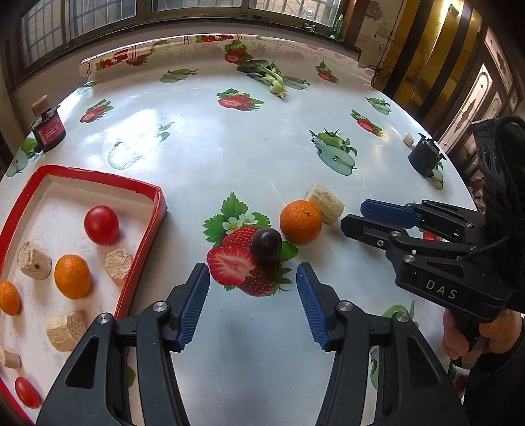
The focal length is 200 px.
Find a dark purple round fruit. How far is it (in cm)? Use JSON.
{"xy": [265, 246], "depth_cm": 14.5}
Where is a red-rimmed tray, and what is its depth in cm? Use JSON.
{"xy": [86, 181], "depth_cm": 15.6}
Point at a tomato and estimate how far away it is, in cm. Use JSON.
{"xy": [101, 221], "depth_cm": 12.6}
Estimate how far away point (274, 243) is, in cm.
14.7
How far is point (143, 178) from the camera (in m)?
0.187
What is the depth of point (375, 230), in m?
0.125
